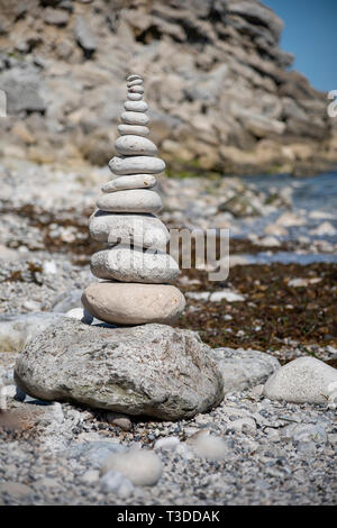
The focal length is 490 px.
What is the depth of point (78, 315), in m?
6.527
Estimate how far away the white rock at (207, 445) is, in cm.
431.6
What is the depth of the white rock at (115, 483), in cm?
348.6
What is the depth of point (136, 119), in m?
5.434
